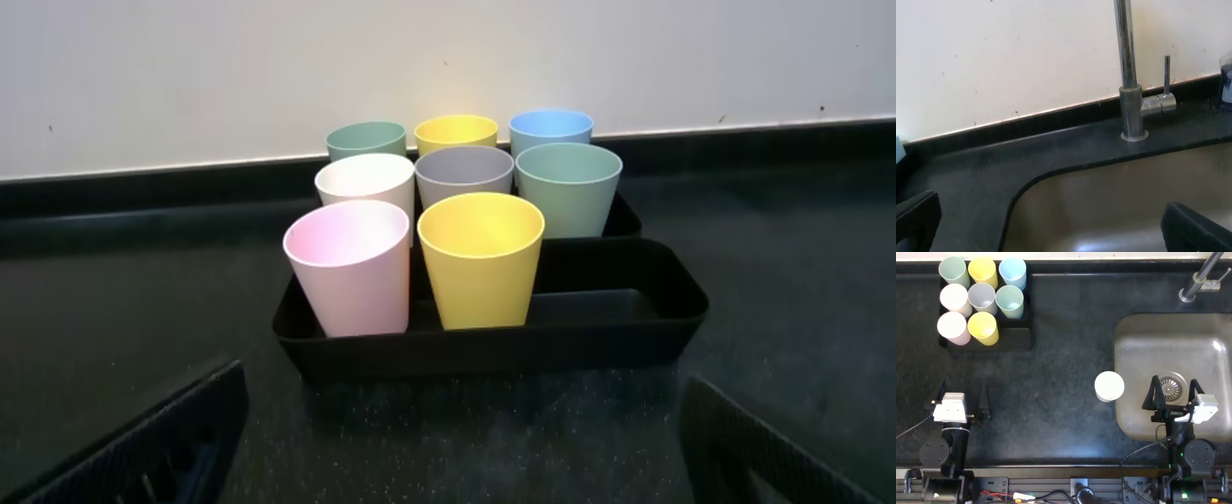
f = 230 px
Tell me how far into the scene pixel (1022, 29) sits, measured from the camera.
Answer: Around 45.1 cm.
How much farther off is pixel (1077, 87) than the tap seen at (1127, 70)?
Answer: About 10.6 cm further away.
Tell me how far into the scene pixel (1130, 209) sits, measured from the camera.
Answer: Depth: 39.4 cm.
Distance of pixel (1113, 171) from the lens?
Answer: 38.4 cm, roughly.
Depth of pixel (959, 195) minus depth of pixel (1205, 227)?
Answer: It's 31.9 cm deeper.
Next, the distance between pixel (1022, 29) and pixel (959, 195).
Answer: About 33.8 cm apart.
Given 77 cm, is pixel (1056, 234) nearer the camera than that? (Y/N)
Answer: Y
